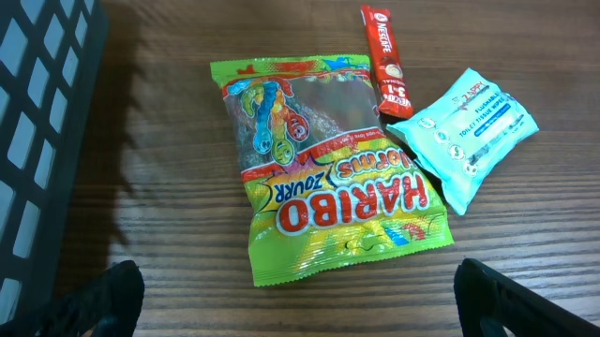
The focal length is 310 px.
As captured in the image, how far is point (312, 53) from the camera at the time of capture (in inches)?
11.73

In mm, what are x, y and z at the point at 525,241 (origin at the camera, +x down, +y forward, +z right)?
(55, 229, 171)

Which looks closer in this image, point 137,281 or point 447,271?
point 137,281

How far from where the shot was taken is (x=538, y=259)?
22.3cm

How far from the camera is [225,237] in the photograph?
0.20 metres

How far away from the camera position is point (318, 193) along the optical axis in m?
0.20

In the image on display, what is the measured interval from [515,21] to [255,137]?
36.4cm

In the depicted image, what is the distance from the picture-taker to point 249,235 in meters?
0.19

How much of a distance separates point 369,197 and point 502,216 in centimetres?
12.0

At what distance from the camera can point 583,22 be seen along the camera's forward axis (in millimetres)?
379

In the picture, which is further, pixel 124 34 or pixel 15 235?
pixel 124 34

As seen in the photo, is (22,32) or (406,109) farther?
(406,109)

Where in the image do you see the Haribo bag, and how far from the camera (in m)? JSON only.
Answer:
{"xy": [328, 178], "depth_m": 0.199}

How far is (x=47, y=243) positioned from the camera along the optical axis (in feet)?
0.57

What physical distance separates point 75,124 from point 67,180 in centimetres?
4.1

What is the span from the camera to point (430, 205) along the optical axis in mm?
212

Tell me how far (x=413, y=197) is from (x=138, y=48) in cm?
27.0

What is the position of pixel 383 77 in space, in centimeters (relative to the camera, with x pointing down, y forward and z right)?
(-8.3, 27.4, 7.5)
